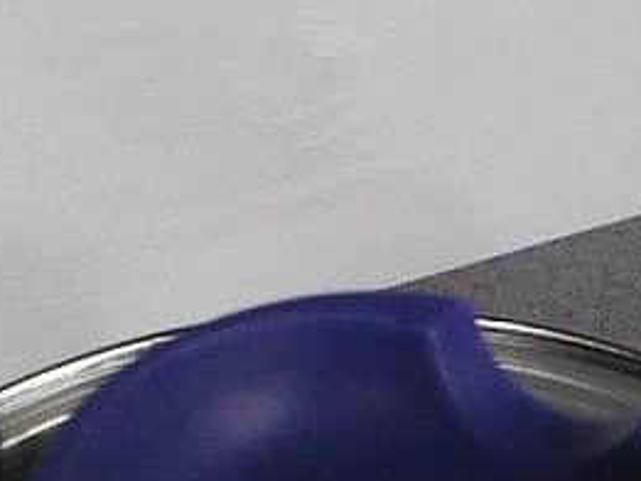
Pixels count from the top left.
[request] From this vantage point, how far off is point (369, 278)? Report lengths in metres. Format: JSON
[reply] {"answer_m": 0.444}
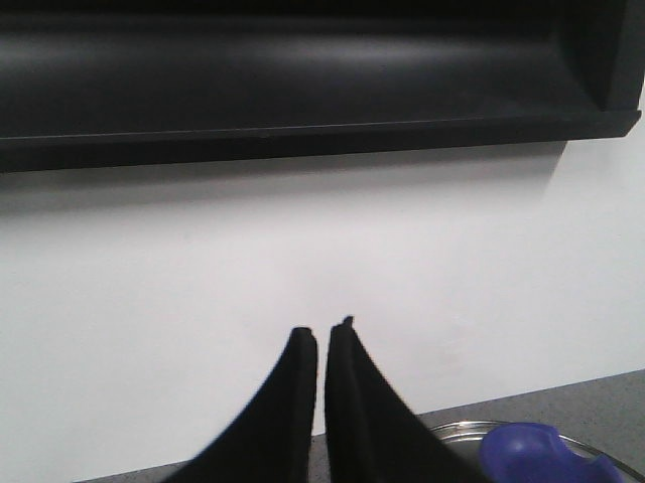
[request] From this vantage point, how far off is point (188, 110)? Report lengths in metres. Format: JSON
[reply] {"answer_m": 0.338}
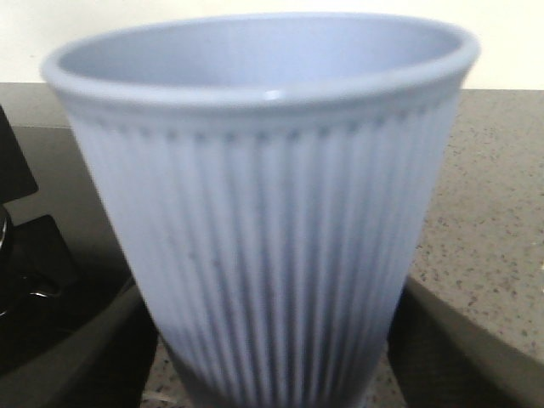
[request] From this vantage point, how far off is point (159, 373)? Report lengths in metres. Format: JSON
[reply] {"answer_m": 0.148}
